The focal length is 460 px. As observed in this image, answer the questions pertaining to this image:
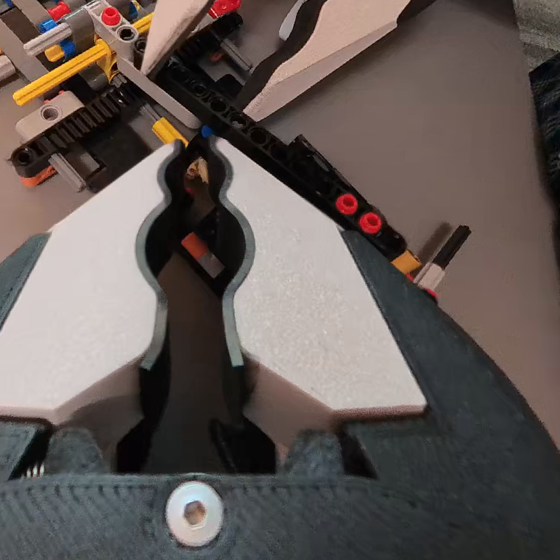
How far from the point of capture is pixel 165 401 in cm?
14.8

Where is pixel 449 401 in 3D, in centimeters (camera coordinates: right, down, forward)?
(2.2, 1.5, 7.4)

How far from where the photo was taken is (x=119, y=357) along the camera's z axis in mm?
70

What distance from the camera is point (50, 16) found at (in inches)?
6.02

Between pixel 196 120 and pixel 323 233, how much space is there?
0.251 ft

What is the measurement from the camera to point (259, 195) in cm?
10.5

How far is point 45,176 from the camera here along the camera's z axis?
0.480ft

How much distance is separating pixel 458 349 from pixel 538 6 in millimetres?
1933

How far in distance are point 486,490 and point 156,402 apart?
4.6 cm

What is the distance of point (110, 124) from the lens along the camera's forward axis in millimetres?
154

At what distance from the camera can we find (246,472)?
0.517ft

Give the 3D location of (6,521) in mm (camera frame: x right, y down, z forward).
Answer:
(-29, 25, 50)

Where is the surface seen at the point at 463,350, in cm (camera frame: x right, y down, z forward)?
(2.7, 0.9, 8.0)

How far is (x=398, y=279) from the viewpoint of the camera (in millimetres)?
90

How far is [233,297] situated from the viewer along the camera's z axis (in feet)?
0.271
